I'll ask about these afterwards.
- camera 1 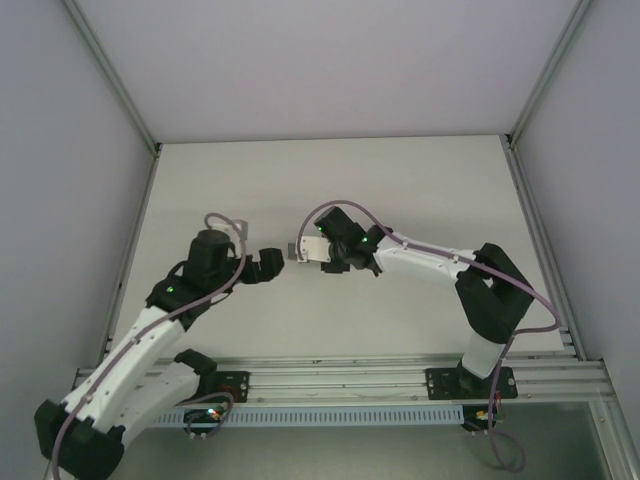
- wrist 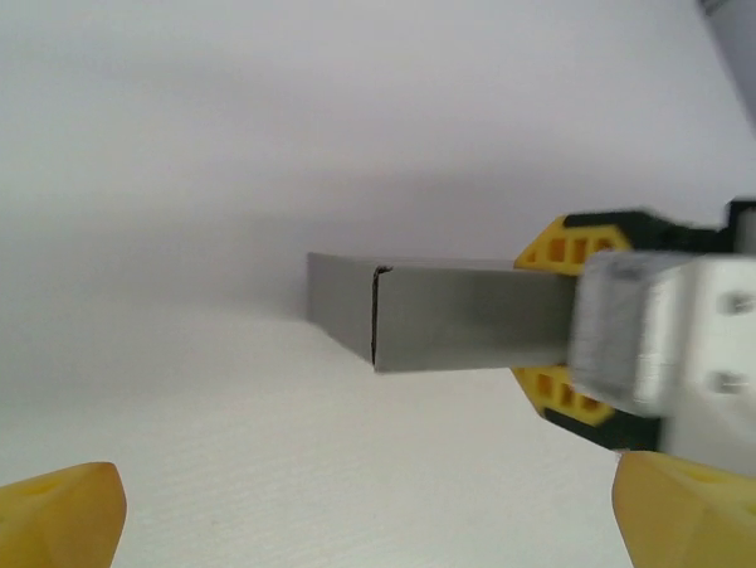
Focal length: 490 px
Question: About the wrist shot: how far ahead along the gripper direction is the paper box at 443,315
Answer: 82 mm

